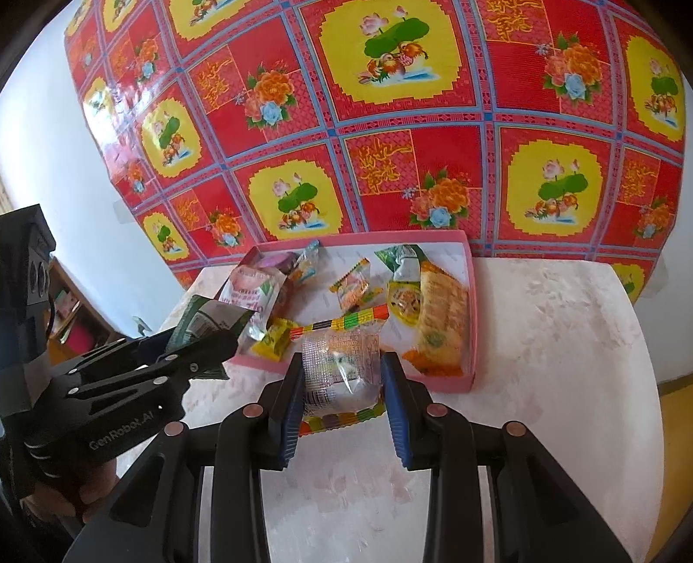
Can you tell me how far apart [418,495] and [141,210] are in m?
0.565

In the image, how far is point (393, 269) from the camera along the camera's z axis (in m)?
0.269

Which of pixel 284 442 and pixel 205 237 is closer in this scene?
pixel 284 442

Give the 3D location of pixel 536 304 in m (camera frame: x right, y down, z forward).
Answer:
(0.180, 0.020, 0.207)

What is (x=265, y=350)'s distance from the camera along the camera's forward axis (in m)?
0.238

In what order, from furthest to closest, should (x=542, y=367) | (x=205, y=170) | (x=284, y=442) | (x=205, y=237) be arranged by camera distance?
1. (x=205, y=237)
2. (x=205, y=170)
3. (x=542, y=367)
4. (x=284, y=442)

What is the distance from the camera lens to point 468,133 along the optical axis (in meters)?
0.196

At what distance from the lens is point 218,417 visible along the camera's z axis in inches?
8.24

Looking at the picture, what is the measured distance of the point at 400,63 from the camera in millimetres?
168

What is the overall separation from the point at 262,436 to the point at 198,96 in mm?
334

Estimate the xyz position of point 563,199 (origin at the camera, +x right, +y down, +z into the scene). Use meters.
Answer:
(0.220, -0.086, 0.197)

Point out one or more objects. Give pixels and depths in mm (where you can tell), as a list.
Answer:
- pink box [473,304]: 201 mm
- clear-wrapped snack [342,369]

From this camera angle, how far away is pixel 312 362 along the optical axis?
0.362 ft

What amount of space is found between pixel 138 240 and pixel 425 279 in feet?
1.969

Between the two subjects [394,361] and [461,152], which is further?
[461,152]

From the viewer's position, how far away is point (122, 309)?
86.7cm

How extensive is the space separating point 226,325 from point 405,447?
0.130m

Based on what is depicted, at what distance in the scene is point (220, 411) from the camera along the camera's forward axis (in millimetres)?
214
